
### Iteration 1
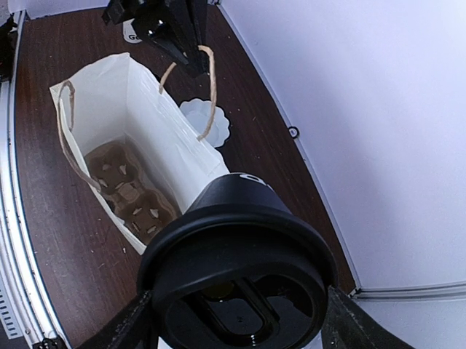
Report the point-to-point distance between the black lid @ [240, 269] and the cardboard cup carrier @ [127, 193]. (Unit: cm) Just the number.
42.8


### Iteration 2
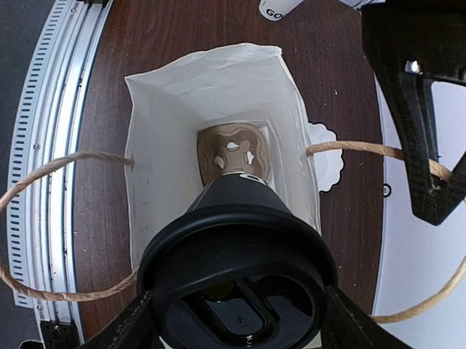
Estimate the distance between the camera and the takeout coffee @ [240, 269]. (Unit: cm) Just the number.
7.0

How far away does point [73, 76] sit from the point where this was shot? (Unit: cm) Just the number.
34.0

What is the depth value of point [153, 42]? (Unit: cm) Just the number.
39.5

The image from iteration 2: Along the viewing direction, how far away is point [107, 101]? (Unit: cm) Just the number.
36.2

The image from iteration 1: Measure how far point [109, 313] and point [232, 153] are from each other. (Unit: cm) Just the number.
45.0

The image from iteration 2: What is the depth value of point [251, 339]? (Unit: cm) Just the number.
8.5

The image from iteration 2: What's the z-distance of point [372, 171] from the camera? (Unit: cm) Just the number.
56.8

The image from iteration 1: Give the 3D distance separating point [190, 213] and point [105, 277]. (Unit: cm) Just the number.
42.2

